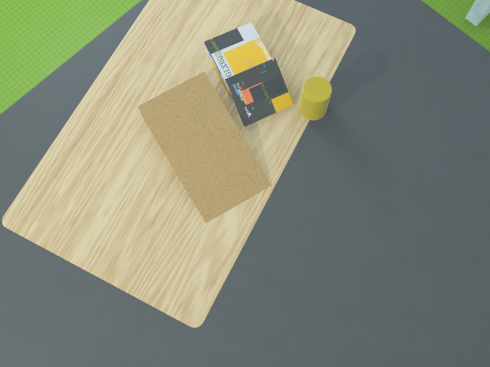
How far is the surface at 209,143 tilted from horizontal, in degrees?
12
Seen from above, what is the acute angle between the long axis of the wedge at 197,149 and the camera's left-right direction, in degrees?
59
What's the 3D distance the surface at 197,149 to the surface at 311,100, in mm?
194
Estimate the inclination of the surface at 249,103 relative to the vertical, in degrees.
61
